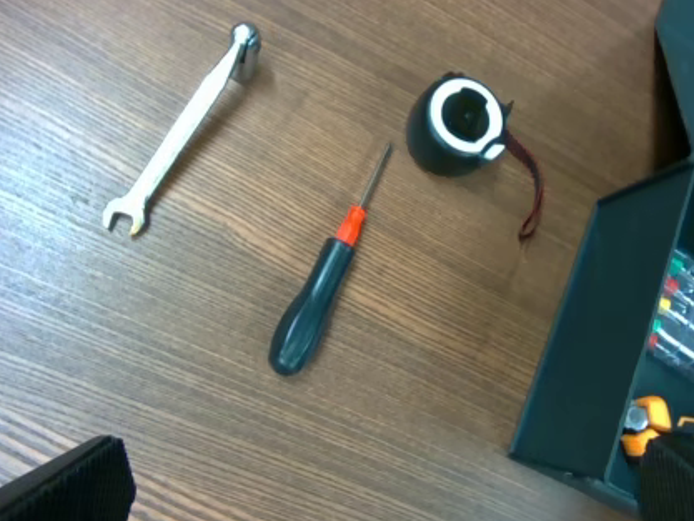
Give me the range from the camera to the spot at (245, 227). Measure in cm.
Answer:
30.0 centimetres.
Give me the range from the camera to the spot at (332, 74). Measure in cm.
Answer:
32.9 centimetres.
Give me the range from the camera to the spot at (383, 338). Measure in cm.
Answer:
30.5 centimetres.
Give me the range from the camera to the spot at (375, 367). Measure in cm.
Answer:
30.1 centimetres.
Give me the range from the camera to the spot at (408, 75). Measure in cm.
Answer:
34.1 centimetres.
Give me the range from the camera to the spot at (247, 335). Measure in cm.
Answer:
28.9 centimetres.
